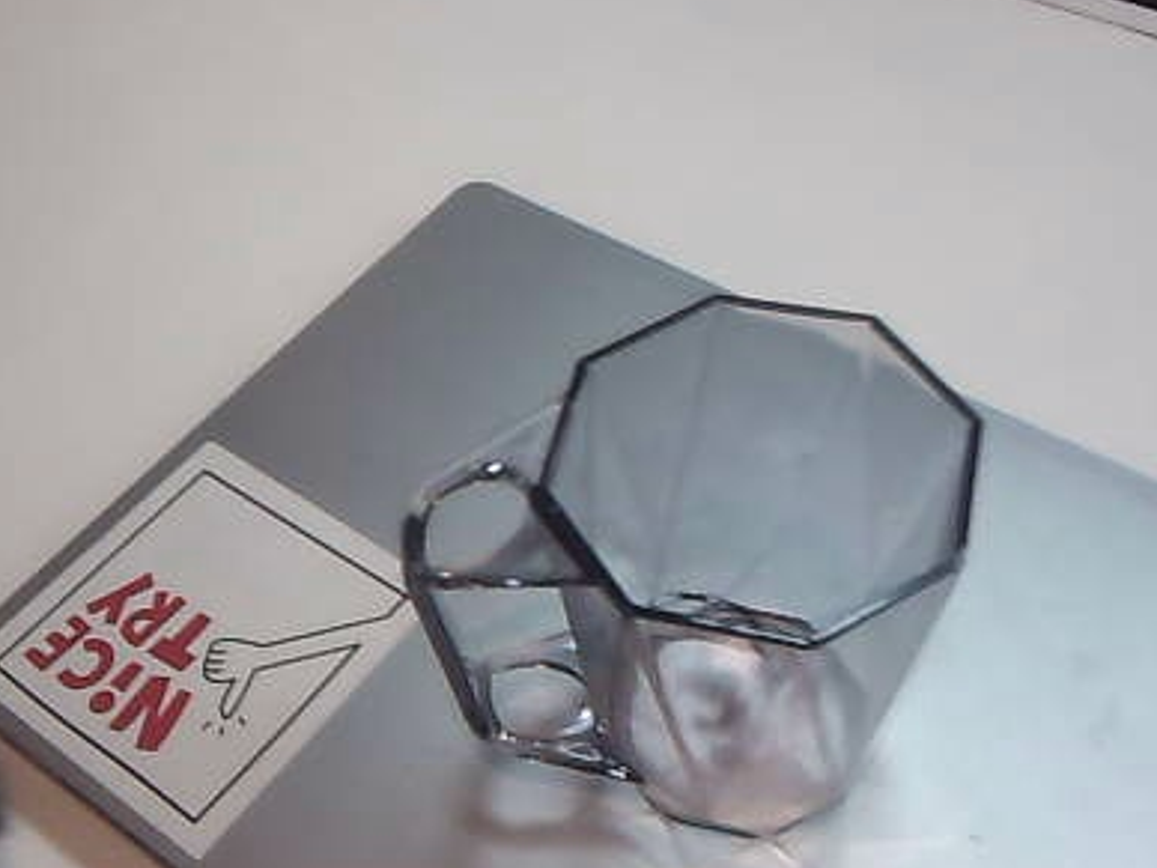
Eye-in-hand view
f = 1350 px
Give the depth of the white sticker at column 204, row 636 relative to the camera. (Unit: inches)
Its depth is about 14.0 inches.
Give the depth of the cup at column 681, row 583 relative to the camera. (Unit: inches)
Its depth is about 13.8 inches.
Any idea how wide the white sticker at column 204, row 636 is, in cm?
Around 9.1 centimeters, I'd say.
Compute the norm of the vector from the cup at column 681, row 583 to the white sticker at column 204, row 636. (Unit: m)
Roughly 0.125 meters in a straight line.
